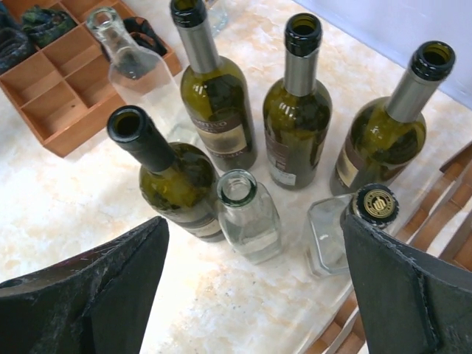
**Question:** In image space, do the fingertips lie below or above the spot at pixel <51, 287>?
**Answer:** In the photo, the fingertips are above the spot at pixel <51, 287>.

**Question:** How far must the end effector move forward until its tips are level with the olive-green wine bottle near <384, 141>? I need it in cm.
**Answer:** 14.0cm.

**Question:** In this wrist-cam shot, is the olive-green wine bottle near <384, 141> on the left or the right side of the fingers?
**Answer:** Hmm, right.

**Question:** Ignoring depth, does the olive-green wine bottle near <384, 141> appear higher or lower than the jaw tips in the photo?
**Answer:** The olive-green wine bottle near <384, 141> is higher in the photo.

